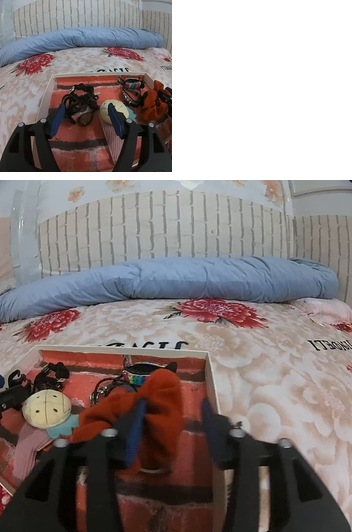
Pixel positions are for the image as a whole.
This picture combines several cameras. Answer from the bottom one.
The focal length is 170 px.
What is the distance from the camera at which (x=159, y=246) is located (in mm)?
830

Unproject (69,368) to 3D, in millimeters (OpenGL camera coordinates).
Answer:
(-180, -21, -241)

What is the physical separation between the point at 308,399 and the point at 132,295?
0.595m

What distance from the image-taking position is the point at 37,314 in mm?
536

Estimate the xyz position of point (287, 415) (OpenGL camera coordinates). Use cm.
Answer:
(13.8, -7.3, -16.2)

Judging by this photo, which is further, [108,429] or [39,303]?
[39,303]

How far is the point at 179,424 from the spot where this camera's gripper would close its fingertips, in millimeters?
24

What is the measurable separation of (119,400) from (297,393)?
22.9cm

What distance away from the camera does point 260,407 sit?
7.10 inches

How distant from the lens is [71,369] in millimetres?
239

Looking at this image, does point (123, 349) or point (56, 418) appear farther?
point (123, 349)

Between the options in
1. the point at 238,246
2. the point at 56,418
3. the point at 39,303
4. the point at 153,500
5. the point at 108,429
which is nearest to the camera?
the point at 108,429

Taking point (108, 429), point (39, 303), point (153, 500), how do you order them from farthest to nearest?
point (39, 303) > point (153, 500) > point (108, 429)

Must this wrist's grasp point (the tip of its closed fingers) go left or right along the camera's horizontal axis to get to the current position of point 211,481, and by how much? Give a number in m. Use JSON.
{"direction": "right", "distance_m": 0.033}

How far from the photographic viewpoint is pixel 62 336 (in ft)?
1.154

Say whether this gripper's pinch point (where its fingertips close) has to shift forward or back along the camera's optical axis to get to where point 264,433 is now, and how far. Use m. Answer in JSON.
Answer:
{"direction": "forward", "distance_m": 0.021}

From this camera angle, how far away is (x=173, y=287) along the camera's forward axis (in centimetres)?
55.8

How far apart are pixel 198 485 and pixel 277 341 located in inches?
12.46

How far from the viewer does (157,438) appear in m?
0.099

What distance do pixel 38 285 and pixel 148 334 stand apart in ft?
2.392

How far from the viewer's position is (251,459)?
0.056 metres

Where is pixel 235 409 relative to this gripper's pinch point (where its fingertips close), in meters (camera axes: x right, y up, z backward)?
(0.074, -0.027, -0.056)

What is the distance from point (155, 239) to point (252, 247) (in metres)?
0.620

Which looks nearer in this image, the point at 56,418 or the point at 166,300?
the point at 56,418

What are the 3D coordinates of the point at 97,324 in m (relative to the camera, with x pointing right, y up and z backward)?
(-0.209, 0.085, -0.403)

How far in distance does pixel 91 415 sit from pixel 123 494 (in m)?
0.076

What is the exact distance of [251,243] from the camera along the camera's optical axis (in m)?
0.826
